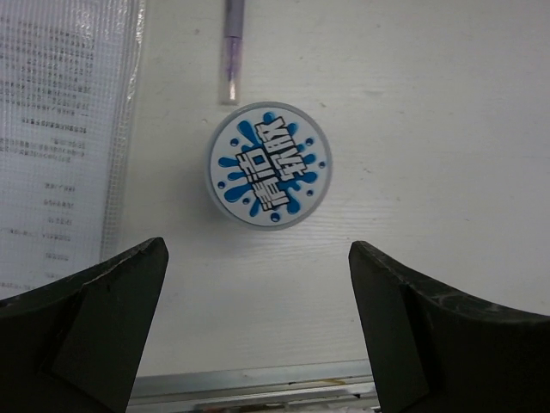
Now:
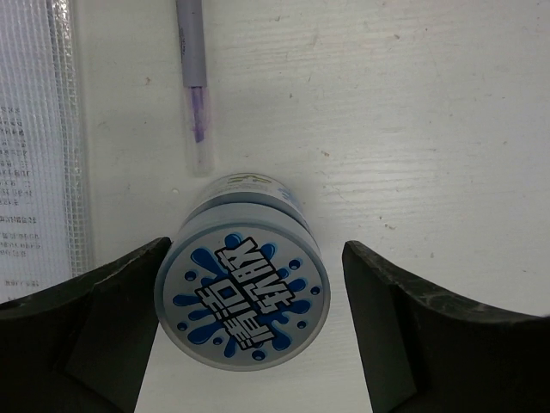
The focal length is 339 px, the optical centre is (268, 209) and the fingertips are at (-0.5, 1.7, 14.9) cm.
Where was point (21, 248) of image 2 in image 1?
[68, 154]
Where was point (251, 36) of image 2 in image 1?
[277, 10]
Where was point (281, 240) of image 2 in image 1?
[302, 121]
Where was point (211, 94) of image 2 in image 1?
[244, 47]
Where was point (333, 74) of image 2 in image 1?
[331, 46]
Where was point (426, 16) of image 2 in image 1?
[398, 15]
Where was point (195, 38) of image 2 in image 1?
[238, 2]
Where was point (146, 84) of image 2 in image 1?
[195, 34]
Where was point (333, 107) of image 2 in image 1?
[330, 70]
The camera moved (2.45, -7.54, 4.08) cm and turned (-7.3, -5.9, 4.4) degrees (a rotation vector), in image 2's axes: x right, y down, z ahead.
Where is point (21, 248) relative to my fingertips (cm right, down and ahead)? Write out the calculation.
In image 1: (68, 154)
Lens distortion: small
Corrected for the turn = (68, 154) rotated by (7.3, 5.9, -4.4) degrees = (103, 127)
Shift in y = 127 - 248 = -121 px
Pixels from centre = 127 - 209 = -82 px
Depth = (focal length · move down - pixels from centre · move ahead) / shift = (339 · (-7.54) - (-82) · 4.08) / (-121) = (-2556.06 - (-334.56)) / (-121) = -2221.5 / (-121) = 18.4 cm
Right of the camera ≈ -13.6 cm
Down from the camera ≈ 2.1 cm
From the fingertips = (right, down, depth) - fingertips = (-13.6, 2.1, 18.4) - (-0.5, 1.7, 14.9) = (-13.1, 0.4, 3.5) cm
If I closed now, would that point be between the fingertips? no
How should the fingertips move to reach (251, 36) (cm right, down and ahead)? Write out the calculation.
In image 1: (277, 10)
Lens distortion: small
Corrected for the turn = (277, 10) rotated by (7.3, 5.9, -4.4) degrees = (296, -56)
Shift in y = -56 - 36 = -92 px
Pixels from centre = -56 - 209 = -265 px
Depth = (focal length · move down - pixels from centre · move ahead) / shift = (339 · (-7.54) - (-265) · 4.08) / (-92) = (-2556.06 - (-1081.2)) / (-92) = -1474.86 / (-92) = 16.0 cm
Right of the camera = (x - centre x) · depth / focal length = (251 - 268) · 16.0 / 339 = -0.8 cm
Down from the camera = (y - centre y) · depth / focal length = (36 - 209) · 16.0 / 339 = -8.2 cm
From the fingertips = (right, down, depth) - fingertips = (-0.8, -8.2, 16.0) - (-0.5, 1.7, 14.9) = (-0.3, -9.9, 1.1) cm
If I closed now, would that point be between the fingertips? no
